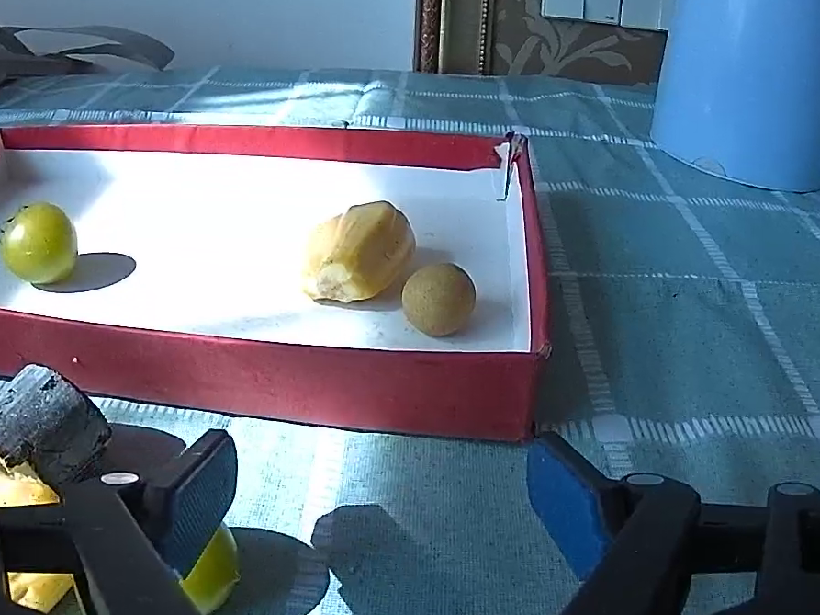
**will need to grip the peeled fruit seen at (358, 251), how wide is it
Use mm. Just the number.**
46

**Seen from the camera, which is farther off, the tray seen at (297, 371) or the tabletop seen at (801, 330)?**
tabletop

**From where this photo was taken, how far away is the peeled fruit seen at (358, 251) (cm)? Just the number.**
26.8

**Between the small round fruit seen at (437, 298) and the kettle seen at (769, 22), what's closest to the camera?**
small round fruit

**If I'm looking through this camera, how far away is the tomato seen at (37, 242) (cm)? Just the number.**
26.4

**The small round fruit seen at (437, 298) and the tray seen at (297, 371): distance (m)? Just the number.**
0.068

